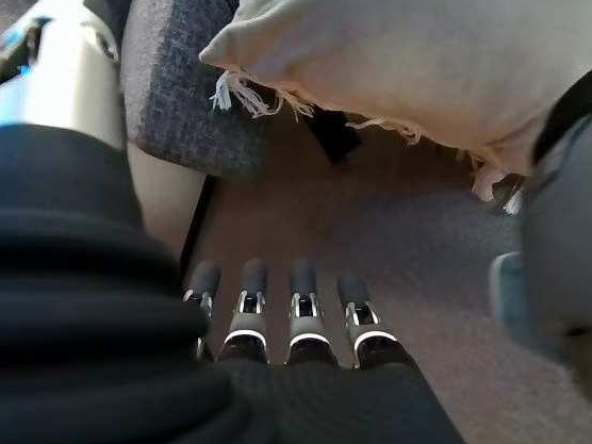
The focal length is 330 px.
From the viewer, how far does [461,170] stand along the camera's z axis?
1.638 ft

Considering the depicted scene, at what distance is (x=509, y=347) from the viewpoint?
0.41 m

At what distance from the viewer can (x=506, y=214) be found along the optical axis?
0.44m

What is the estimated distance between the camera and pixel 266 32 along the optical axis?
0.984ft

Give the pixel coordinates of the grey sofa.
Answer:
[180, 89]

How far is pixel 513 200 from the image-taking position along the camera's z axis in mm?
443

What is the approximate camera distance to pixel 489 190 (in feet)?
1.53
